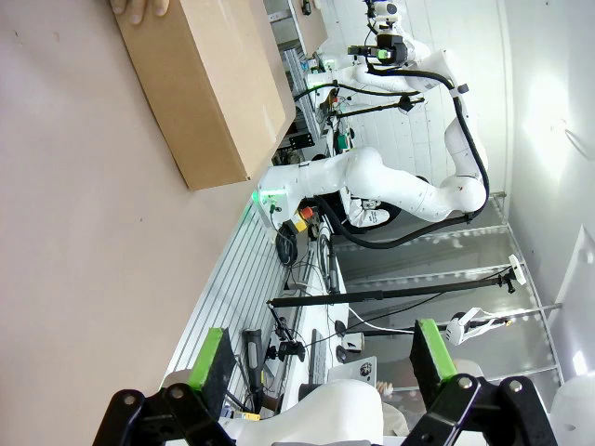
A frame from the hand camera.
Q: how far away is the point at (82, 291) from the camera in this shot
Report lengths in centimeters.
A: 34.4
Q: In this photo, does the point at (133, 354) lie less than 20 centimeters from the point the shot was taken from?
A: no
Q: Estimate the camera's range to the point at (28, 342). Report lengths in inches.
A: 9.7
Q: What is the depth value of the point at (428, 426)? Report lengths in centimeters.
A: 7.5
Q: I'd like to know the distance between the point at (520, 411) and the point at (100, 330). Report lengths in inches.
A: 16.8
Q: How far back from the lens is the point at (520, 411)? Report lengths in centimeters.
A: 7.0
